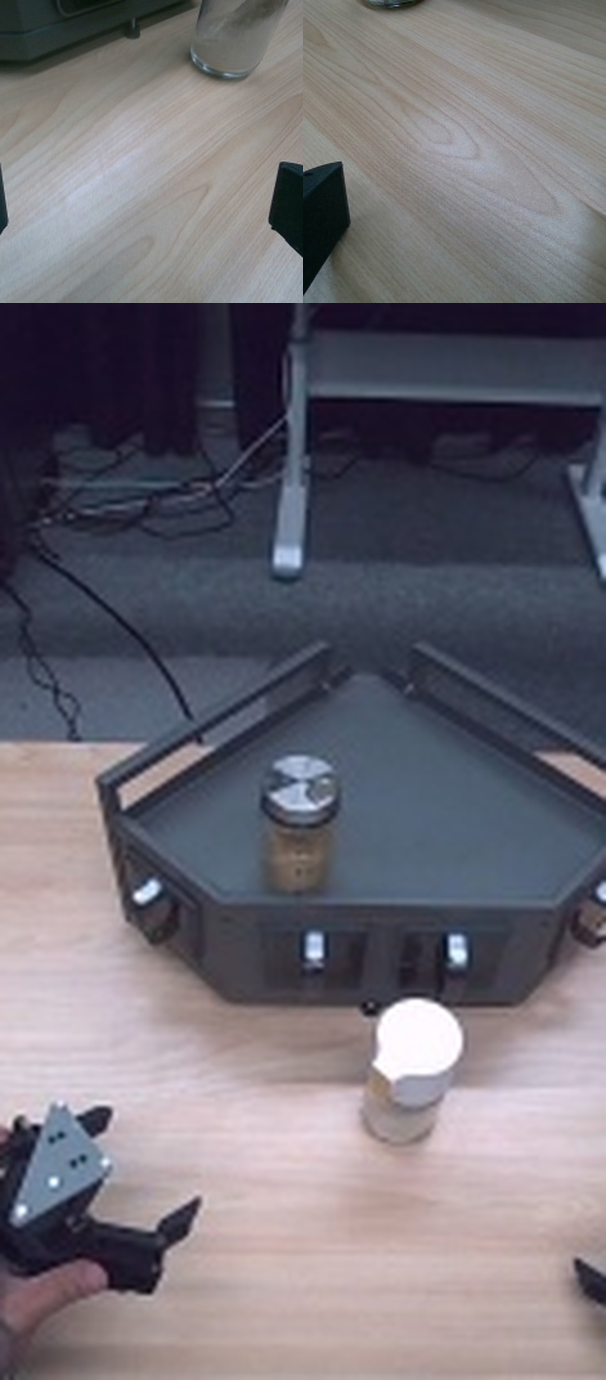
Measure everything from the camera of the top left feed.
Q1. What's the z-distance of the spot at 22,75 from the camera in m?
A1. 0.208 meters

Q2. If I'm looking through this camera, how far away is the spot at 201,125 in m?
A2. 0.199 meters

Q3. Compute the depth of the spot at 240,253 in camera coordinates. In m, please.
A3. 0.139 meters

Q4. I want to know how far the spot at 148,193 is from the camera. In m, please.
A4. 0.152 meters

Q5. depth from camera for the spot at 224,160
In m, please.
A5. 0.179 meters

Q6. For this image, is the spot at 123,28 less than 0.6 meters away from the camera? Return a boolean.
A6. true

Q7. Report the depth value at the spot at 191,126. In m, please.
A7. 0.197 meters

